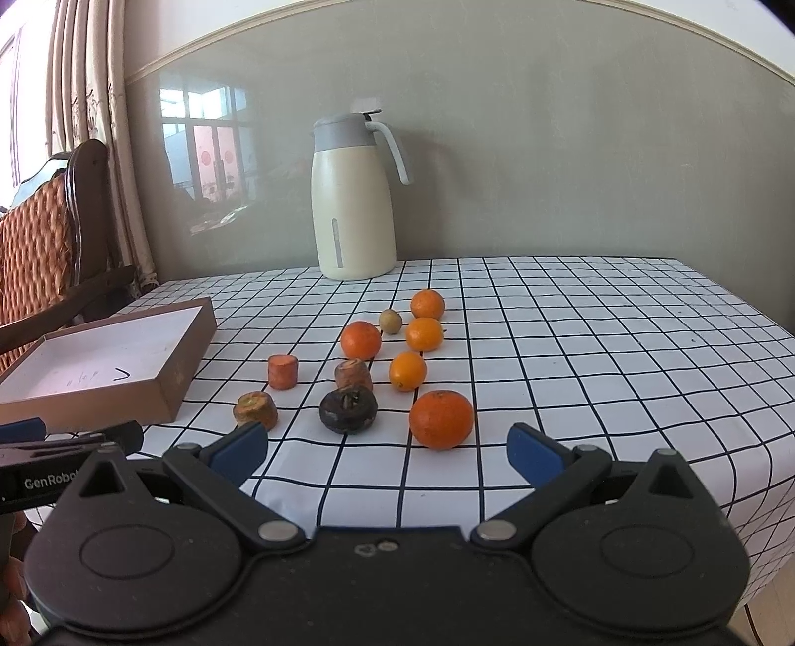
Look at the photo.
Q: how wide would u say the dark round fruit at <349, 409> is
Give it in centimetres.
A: About 4.3 cm.
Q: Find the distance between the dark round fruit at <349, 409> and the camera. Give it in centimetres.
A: About 25.7 cm.
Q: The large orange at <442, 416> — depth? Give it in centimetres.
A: About 23.0 cm.
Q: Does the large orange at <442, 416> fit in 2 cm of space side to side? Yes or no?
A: No.
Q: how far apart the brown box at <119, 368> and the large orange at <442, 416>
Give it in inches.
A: About 16.1 in.
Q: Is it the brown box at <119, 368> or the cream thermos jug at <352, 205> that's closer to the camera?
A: The brown box.
